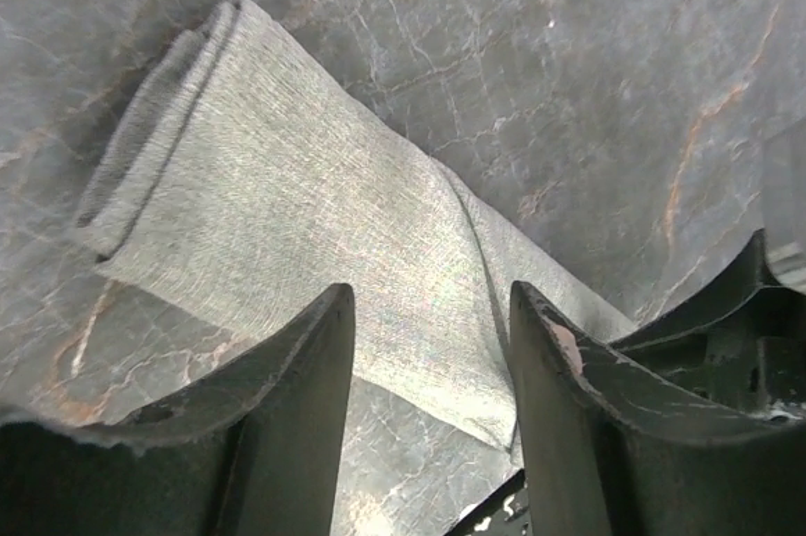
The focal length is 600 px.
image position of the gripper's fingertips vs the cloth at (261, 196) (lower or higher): lower
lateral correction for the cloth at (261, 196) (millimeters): left: 50
